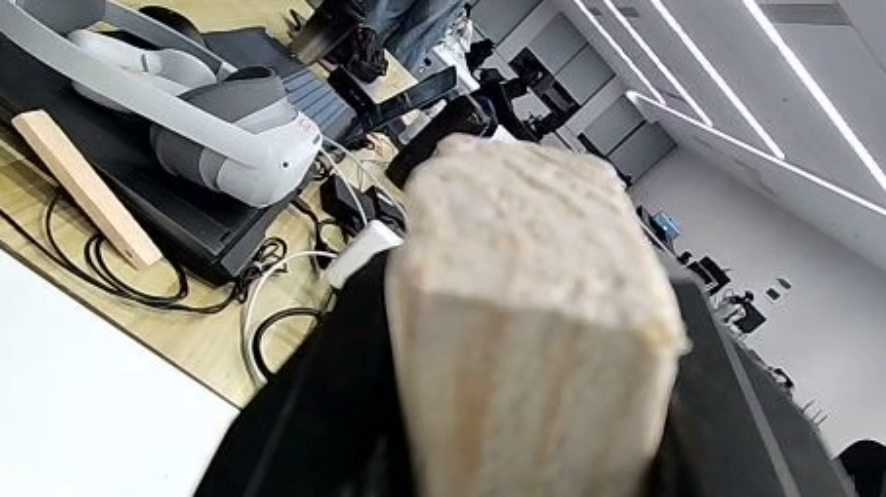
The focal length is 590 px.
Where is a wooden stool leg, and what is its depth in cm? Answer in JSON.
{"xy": [516, 266], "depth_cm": 5.9}
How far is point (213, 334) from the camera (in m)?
0.458
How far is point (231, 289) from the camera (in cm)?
50.7
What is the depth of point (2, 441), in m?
0.286
